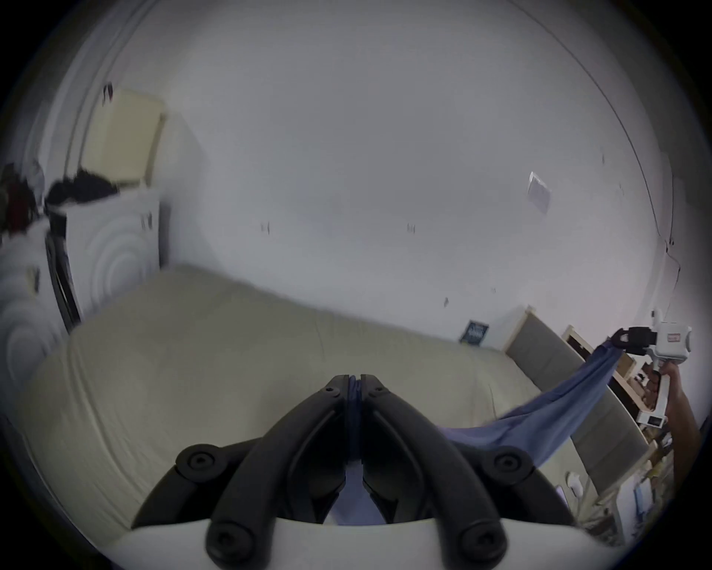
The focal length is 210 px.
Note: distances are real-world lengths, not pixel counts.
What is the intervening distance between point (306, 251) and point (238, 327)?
0.452 meters

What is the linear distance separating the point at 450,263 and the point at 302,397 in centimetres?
86.6

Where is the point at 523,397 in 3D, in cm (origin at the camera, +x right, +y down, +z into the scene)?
(82.5, 55.1, 72.2)

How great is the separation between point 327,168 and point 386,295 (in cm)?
65.4

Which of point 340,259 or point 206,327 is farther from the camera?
point 340,259

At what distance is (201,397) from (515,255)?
1484 millimetres

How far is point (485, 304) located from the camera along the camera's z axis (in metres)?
1.045

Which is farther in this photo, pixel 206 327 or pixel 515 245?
pixel 515 245

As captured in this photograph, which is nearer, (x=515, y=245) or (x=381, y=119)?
(x=381, y=119)

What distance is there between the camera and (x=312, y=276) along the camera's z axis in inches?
38.99

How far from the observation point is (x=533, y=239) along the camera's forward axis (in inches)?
35.90

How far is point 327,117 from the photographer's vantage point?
0.728 m

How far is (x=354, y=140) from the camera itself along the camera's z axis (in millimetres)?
773

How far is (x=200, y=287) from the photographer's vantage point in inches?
35.35

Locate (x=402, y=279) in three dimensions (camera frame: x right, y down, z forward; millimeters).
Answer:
(221, -28, 997)

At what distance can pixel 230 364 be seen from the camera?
1.870ft

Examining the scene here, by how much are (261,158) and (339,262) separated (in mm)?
618

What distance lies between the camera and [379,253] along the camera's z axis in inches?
37.49

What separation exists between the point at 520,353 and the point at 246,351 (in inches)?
57.14

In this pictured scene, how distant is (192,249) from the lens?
36.41 inches

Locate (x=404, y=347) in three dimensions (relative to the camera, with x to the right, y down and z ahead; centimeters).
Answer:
(23.5, 29.9, 97.5)
